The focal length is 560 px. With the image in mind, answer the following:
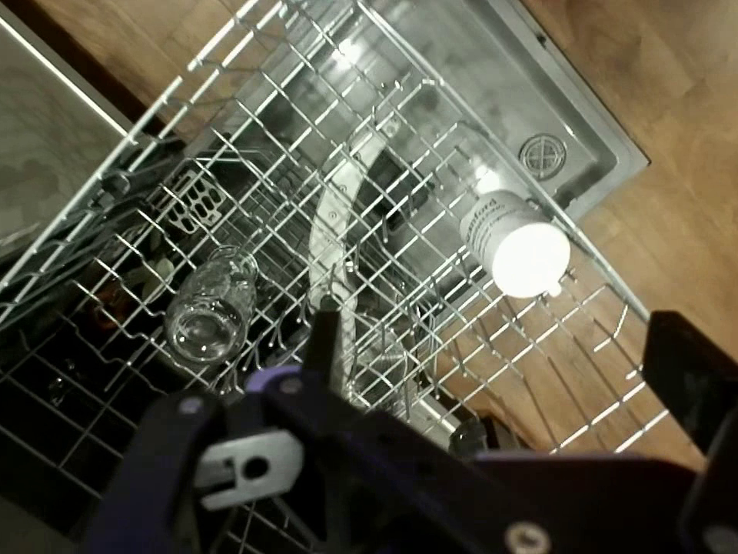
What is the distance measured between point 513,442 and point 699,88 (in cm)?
93.3

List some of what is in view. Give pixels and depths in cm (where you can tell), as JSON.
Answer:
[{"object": "clear glass jar", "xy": [211, 311]}, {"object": "dishwasher", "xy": [511, 99], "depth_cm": 99.4}, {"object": "white printed cup", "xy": [530, 257], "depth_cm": 54.5}]

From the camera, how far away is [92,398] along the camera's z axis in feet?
2.226

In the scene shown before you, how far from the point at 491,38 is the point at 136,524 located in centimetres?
101.3

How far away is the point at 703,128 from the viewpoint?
47.10 inches

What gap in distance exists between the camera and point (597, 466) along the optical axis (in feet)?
0.310

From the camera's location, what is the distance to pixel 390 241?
0.677m

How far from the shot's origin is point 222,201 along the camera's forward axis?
65.0cm

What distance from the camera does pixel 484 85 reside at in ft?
3.242

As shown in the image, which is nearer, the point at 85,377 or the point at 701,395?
the point at 701,395

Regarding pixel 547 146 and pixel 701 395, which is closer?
pixel 701 395

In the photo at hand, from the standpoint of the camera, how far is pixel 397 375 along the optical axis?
74.4 centimetres

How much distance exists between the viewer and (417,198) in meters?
0.653

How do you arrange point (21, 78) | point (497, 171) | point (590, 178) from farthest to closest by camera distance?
1. point (590, 178)
2. point (21, 78)
3. point (497, 171)

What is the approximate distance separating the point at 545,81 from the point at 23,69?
86.7 centimetres

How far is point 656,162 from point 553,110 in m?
0.385

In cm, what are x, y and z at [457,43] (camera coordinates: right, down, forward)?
(15.2, -40.2, 96.7)

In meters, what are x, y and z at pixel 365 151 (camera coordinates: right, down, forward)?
(-0.004, -0.143, 0.642)
